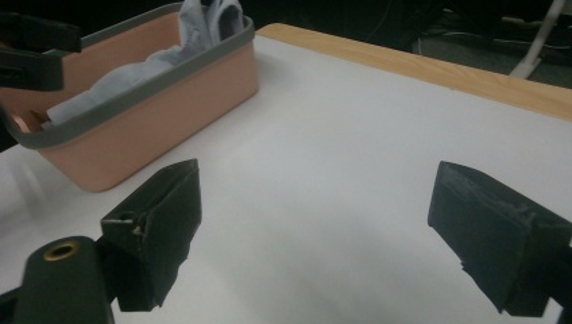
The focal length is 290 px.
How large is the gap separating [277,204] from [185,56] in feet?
0.806

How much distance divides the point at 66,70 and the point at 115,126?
181 millimetres

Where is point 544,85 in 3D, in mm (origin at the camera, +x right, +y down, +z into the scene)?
(322, -94, 363)

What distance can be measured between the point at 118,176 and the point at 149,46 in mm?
234

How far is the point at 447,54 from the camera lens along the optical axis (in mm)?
1557

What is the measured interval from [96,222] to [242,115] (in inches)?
7.59

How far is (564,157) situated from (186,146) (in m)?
0.372

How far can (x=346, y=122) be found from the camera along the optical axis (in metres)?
0.333

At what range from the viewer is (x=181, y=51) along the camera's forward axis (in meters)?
0.379

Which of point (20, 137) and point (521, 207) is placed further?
point (20, 137)

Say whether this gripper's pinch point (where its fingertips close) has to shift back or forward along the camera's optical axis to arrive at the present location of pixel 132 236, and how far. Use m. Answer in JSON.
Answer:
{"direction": "back", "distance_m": 0.052}

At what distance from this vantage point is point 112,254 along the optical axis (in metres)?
0.063

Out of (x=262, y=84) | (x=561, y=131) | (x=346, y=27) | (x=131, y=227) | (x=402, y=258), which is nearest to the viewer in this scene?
(x=131, y=227)

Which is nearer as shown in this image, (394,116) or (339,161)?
(339,161)

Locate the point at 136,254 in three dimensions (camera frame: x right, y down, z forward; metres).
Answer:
(-0.032, 0.020, 0.062)

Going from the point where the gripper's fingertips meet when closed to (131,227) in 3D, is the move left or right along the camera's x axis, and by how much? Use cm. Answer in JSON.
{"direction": "left", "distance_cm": 4.1}

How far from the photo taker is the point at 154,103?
0.289m

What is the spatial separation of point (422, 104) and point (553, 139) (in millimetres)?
122

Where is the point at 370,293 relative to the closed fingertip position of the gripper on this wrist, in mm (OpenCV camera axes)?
(50, 85, 91)

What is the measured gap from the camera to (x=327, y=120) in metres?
0.339

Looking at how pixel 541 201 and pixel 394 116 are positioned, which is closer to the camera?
pixel 541 201

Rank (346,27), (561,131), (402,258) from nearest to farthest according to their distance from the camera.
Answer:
(402,258), (561,131), (346,27)

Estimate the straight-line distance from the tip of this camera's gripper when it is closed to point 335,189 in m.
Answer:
0.162

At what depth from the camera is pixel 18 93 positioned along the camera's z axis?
344mm

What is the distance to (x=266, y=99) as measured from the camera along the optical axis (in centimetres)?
38.5

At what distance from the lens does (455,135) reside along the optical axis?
0.296 metres

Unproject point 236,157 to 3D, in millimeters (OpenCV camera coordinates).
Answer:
(-53, -5, 316)
